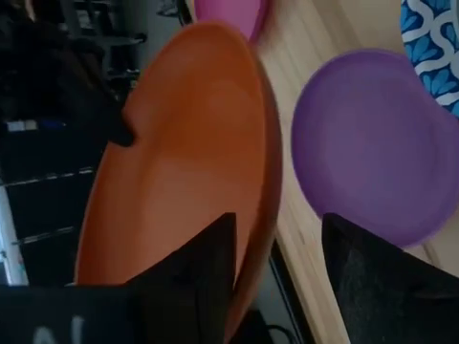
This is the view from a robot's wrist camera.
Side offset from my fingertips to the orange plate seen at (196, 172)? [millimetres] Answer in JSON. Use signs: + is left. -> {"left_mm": 51}
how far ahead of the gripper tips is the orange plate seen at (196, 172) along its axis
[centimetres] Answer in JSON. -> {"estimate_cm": 9.7}
